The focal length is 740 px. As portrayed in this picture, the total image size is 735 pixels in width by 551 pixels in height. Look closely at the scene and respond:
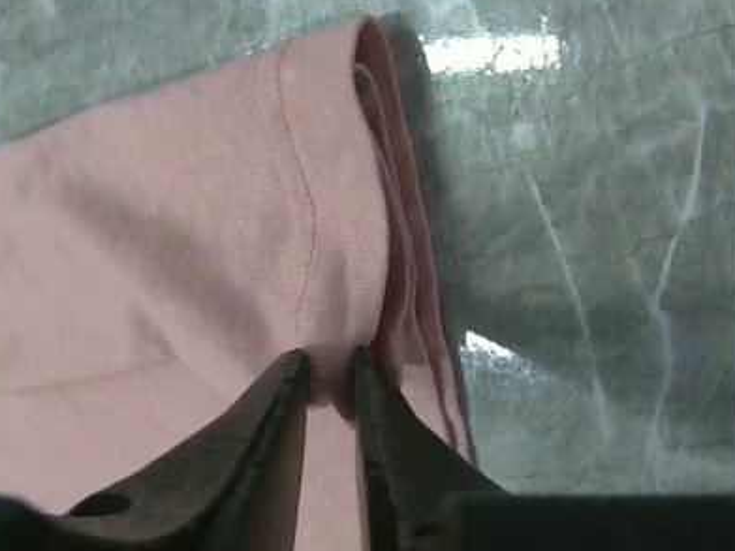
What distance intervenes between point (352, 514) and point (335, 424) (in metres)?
0.026

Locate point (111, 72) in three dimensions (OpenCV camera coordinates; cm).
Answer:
(-6.8, -5.4, 19.4)

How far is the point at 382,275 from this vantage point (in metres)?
0.153

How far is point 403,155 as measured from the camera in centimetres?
15.2

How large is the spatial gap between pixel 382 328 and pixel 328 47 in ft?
0.192

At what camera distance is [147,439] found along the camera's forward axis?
0.230 meters

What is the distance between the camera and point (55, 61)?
205 mm

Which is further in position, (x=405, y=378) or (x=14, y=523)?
(x=405, y=378)

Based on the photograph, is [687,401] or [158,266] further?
[158,266]

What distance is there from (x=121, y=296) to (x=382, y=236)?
0.284 feet

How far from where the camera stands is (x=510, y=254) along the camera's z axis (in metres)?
0.149

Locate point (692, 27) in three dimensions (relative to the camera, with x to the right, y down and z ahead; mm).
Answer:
(53, -41, 121)

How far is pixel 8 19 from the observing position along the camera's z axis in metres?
0.210

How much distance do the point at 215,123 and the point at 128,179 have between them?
3.5cm

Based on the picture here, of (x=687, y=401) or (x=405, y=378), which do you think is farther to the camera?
(x=405, y=378)

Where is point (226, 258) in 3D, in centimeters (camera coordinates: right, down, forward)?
(-3.4, -0.4, 17.6)

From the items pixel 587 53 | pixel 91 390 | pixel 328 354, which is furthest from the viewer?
pixel 91 390

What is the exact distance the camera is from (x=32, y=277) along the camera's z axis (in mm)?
223

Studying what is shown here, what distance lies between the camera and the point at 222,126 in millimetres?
167

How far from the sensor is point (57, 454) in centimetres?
26.1

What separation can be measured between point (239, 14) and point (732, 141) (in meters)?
0.107

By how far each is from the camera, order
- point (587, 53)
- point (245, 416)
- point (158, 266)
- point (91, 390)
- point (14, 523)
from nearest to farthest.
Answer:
point (14, 523)
point (245, 416)
point (587, 53)
point (158, 266)
point (91, 390)

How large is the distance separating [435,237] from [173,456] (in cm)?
8.1
